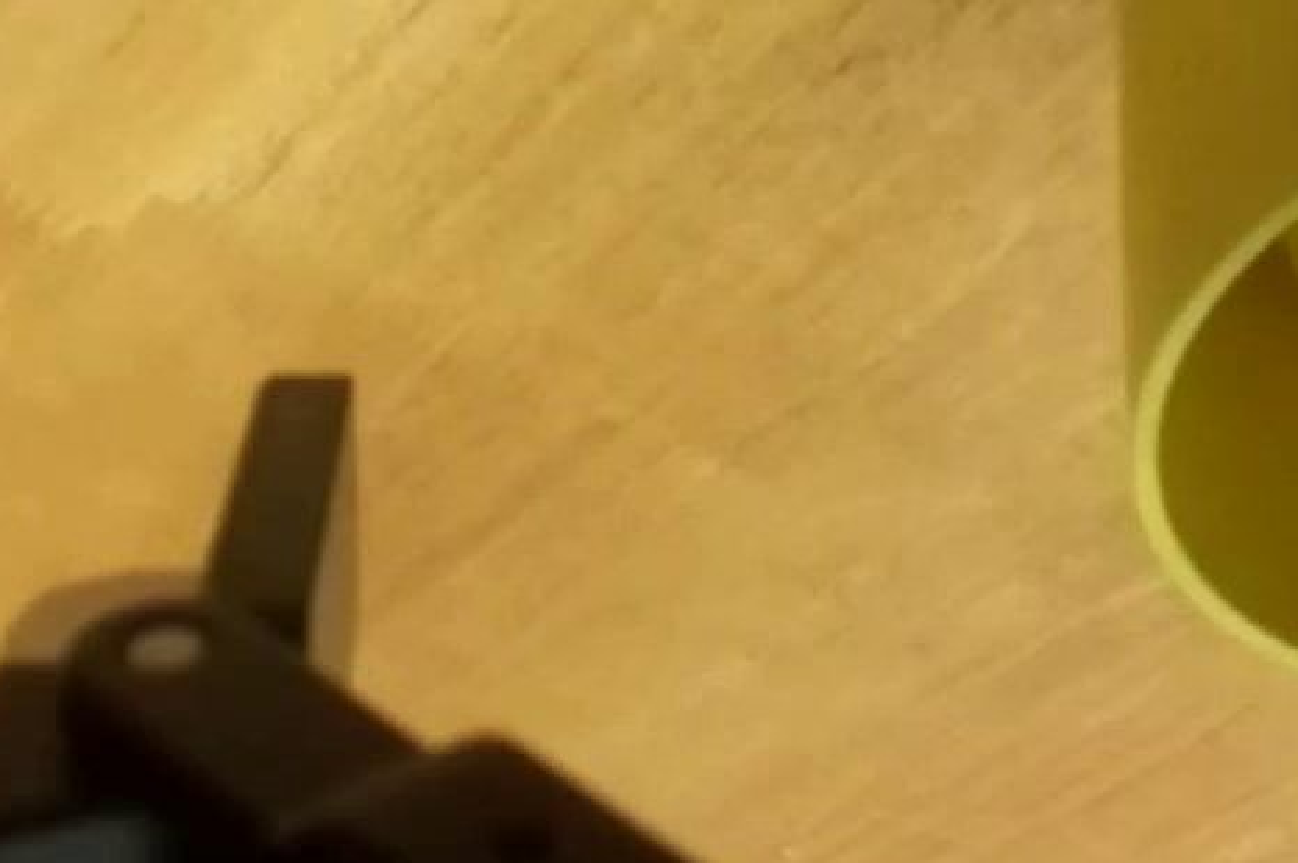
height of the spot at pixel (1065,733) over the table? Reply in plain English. It's 0.0 centimeters up.
